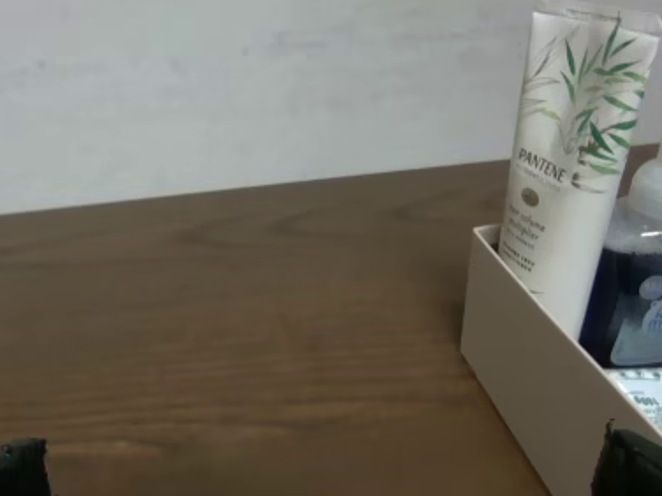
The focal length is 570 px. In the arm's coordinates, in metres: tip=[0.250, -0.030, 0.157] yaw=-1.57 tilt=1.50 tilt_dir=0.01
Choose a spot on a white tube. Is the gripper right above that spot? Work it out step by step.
White tube: pixel (594, 41)
Going straight down, the gripper lands: below the picture
Gap right in the picture ≈ 0.118 m
Gap up in the picture ≈ 0.184 m
Picture right, in the arm's axes = (cos(yaw), sin(yaw)) = (cos(-1.57), sin(-1.57)) = (0.001, -1.000)
Picture up, in the arm's axes = (-sin(yaw), cos(yaw)) = (1.000, 0.001)
Move = gap right · picture right + gap up · picture up = 0.118 · (0.001, -1.000) + 0.184 · (1.000, 0.001) = (0.184, -0.118) m
New position = tip + move = (0.250, -0.030) + (0.184, -0.118) = (0.434, -0.148) m
Distance to move = √(0.184² + (-0.118)²) = 0.219 m
Lined up (within 0.02 m)? 0.219 ≥ 0.02, so no
